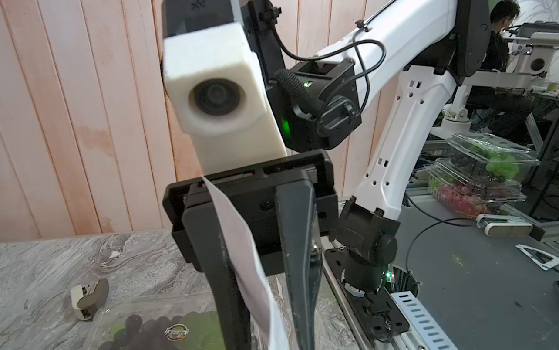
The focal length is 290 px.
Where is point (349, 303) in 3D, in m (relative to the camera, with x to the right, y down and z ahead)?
(0.113, 0.194, 0.452)

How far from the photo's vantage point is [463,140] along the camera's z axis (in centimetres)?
72.9

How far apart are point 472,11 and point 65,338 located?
654 millimetres

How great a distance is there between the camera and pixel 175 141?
2.145ft

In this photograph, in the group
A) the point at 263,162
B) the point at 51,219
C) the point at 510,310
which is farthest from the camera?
the point at 51,219

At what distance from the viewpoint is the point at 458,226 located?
662 millimetres

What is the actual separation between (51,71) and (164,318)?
0.504 m

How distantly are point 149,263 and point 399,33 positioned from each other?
516 millimetres

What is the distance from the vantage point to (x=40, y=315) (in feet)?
1.403

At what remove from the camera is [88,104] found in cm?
60.0

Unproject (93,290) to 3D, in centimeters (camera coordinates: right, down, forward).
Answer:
(-28.9, 17.0, 44.7)

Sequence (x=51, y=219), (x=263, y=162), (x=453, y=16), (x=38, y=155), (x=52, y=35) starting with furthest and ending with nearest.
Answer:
(x=51, y=219) → (x=38, y=155) → (x=52, y=35) → (x=453, y=16) → (x=263, y=162)

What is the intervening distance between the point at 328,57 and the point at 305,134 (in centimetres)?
9.4

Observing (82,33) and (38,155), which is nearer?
(82,33)

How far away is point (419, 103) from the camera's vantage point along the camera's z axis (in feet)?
1.335

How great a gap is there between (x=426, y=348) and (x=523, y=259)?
1.110ft

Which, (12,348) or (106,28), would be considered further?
(106,28)

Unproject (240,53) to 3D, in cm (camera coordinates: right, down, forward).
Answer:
(-1.3, -3.9, 10.6)

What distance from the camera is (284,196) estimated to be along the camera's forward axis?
0.487 ft

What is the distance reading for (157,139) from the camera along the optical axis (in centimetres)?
64.5

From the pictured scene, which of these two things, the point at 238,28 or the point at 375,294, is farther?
the point at 375,294

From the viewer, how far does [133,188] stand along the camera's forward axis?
2.188 feet
